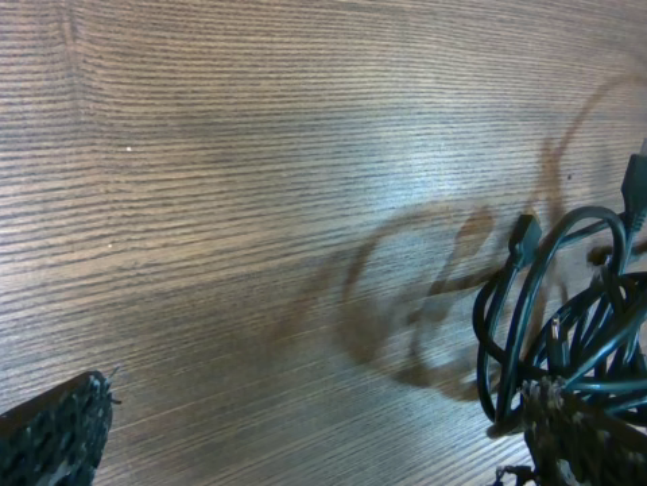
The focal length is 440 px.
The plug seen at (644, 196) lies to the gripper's right.
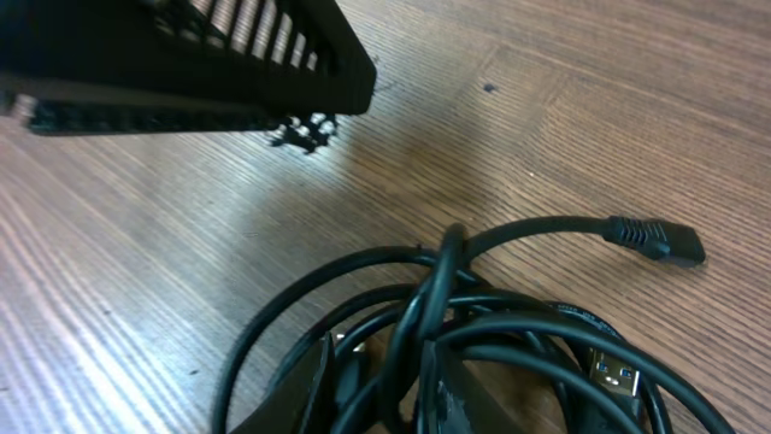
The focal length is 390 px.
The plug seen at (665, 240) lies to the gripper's right.
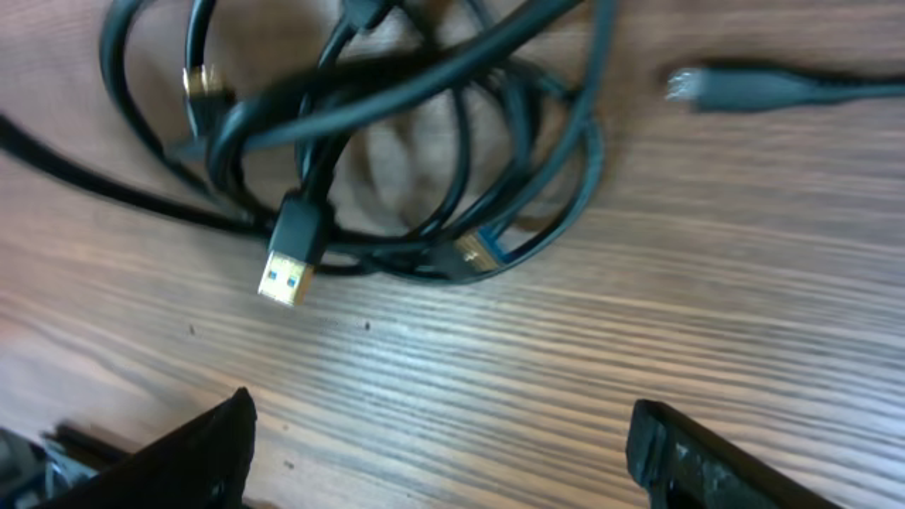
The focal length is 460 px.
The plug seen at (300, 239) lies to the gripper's left.
